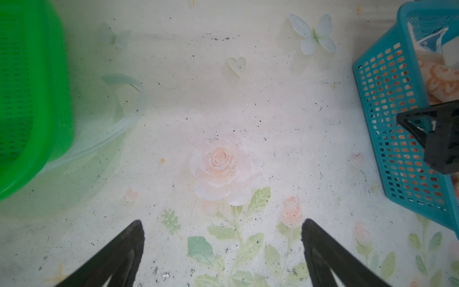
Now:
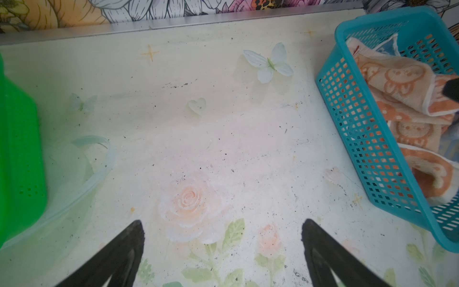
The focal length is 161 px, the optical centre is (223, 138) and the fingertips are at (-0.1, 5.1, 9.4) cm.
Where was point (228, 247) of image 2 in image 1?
[253, 211]
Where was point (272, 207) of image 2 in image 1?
[298, 181]
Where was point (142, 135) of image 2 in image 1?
[178, 85]
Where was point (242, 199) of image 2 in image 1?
[271, 168]
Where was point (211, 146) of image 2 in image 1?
[246, 110]
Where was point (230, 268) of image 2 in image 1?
[253, 231]
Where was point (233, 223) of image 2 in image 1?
[260, 190]
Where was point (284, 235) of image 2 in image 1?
[305, 208]
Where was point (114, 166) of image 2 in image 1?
[146, 112]
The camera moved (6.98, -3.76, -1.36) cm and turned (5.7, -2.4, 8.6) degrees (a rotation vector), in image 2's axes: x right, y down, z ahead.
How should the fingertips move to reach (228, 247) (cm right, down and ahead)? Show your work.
In image 1: (253, 211)
Lens distortion: small
With the camera's turn undone = (253, 211) rotated by (-5.7, 2.4, -8.6) degrees = (274, 226)
Disparity in x = 274 − 228 = 46 px
Pixels from centre = 274 − 223 = 51 px
Depth = (focal length × move right − pixels from centre × move ahead) / disparity = (161 × 6.98 − 51 × (-1.36)) / 46 = (1123.78 − (-69.36)) / 46 = 1193.14 / 46 = 25.9 cm
Right of the camera ≈ 0.8 cm
Down from the camera ≈ 16.4 cm
From the fingertips = (right, down, depth) − fingertips = (0.8, 16.4, 25.9) − (-0.1, 5.1, 9.4) = (0.9, 11.3, 16.5) cm
Between the fingers? no
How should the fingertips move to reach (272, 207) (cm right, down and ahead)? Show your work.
In image 1: (298, 181)
Lens distortion: small
With the camera's turn undone = (298, 181) rotated by (-5.7, 2.4, -8.6) degrees = (316, 187)
Disparity in x = 316 − 272 = 44 px
Pixels from centre = 316 − 223 = 93 px
Depth = (focal length × move right − pixels from centre × move ahead) / disparity = (161 × 6.98 − 93 × (-1.36)) / 44 = (1123.78 − (-126.48)) / 44 = 1250.26 / 44 = 28.4 cm
Right of the camera ≈ 8.6 cm
Down from the camera ≈ 11.5 cm
From the fingertips = (right, down, depth) − fingertips = (8.6, 11.5, 28.4) − (-0.1, 5.1, 9.4) = (8.7, 6.4, 19.0) cm
Between the fingers? no
